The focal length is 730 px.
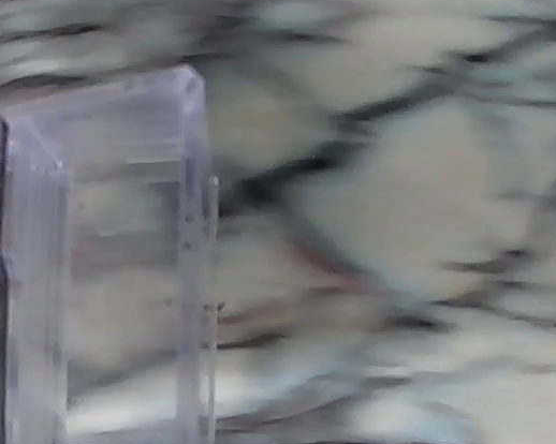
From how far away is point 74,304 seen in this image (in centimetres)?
20.8

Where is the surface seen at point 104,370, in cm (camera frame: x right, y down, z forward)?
(-5.0, 4.5, 20.5)

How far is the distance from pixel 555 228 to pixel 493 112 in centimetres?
3.9

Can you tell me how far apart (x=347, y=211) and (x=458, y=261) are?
0.04 metres

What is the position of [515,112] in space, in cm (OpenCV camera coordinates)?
(7.1, -3.0, 20.3)

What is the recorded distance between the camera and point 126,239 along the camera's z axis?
0.21 meters

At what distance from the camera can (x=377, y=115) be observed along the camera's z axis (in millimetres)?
207

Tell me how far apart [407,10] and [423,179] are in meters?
0.05

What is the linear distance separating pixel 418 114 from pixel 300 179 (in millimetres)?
39

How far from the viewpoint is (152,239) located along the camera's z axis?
208 mm

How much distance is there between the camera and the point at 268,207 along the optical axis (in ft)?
0.68

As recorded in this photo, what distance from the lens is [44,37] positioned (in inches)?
8.74

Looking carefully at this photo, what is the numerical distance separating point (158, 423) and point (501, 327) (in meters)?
0.10

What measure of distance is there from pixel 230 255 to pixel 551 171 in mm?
96

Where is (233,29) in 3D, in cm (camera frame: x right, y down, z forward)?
(-1.3, -5.9, 21.5)

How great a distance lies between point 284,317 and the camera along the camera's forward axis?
7.95 inches

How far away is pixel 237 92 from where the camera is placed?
0.21 meters

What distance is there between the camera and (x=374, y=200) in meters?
0.20
